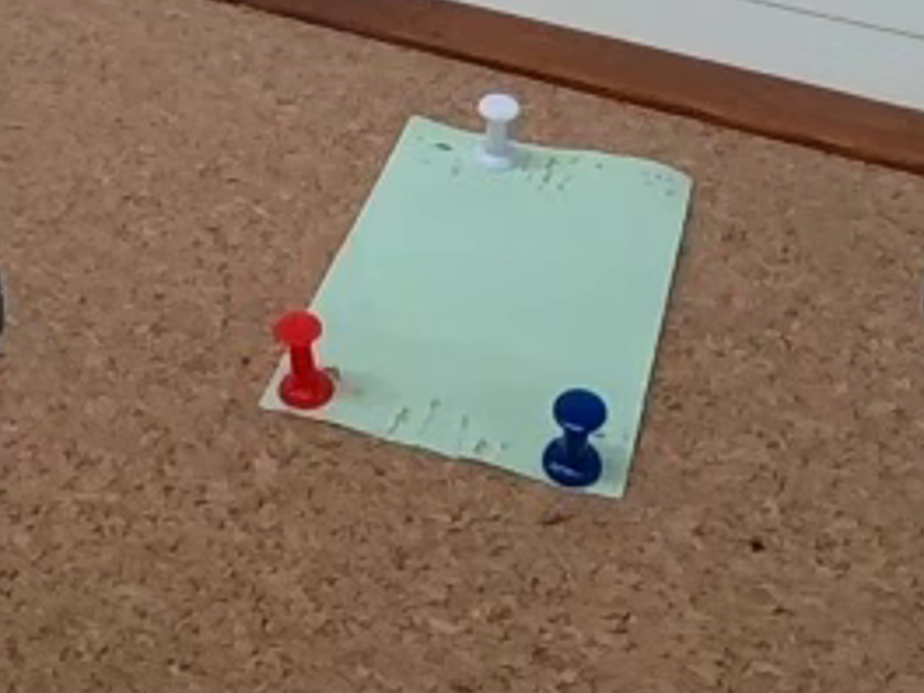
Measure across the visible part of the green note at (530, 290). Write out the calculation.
Actual size ≈ 5.0 cm
Edges: (345, 241), (663, 326)
Size in the image = √((663 - 345)² + (326 - 241)²) = 329 px
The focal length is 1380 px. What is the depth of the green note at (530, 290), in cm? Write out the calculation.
Distance = focal length × actual size / size in the image = 1380 × 5.0 / 329 = 21.0 cm
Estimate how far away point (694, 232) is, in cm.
22.3
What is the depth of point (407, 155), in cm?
23.8
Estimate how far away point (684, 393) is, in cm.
19.3
